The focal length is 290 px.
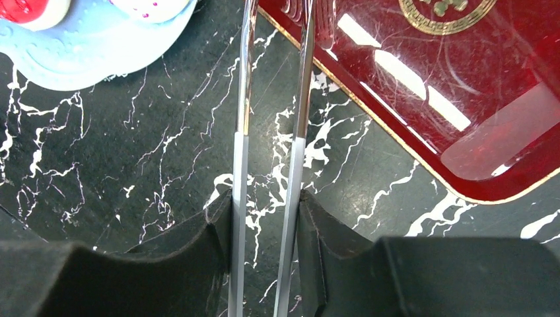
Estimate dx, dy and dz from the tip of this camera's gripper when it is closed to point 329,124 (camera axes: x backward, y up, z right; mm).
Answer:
(-56, 44, 43)

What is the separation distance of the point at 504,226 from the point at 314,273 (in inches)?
7.60

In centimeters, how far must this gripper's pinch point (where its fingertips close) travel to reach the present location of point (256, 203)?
9.1

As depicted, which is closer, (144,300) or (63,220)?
(144,300)

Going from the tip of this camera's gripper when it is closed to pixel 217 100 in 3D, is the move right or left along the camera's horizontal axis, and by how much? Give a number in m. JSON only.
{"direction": "left", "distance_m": 0.040}

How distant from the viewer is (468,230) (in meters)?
0.207

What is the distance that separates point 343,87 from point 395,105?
0.037 meters

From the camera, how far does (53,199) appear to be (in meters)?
0.288

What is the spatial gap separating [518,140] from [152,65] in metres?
0.261

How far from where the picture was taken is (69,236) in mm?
299

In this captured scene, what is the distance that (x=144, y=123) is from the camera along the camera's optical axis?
0.238 meters

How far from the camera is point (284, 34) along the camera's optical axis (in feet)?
0.588

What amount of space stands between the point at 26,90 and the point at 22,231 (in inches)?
6.50

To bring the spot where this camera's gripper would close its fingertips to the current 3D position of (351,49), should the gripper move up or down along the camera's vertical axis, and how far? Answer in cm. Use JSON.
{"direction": "up", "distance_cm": 9.0}

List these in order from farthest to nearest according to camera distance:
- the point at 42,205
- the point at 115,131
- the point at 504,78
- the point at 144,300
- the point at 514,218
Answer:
1. the point at 42,205
2. the point at 115,131
3. the point at 514,218
4. the point at 504,78
5. the point at 144,300

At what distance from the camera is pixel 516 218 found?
0.197 metres

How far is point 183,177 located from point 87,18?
0.141 metres

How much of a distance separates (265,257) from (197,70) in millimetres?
165

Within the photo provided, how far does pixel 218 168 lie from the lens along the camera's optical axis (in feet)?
0.773

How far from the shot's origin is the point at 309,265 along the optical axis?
0.089 m

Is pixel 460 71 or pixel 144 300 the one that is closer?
pixel 144 300

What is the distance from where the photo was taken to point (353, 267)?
4.5 cm

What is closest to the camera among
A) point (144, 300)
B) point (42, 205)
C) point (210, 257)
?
point (144, 300)

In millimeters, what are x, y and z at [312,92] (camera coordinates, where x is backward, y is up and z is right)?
(-200, 48, 22)

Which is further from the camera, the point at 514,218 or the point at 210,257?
the point at 514,218

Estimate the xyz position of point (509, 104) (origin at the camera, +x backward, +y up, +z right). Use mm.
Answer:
(-175, 35, 141)

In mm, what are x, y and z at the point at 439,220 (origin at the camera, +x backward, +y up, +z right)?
(-209, -43, 117)
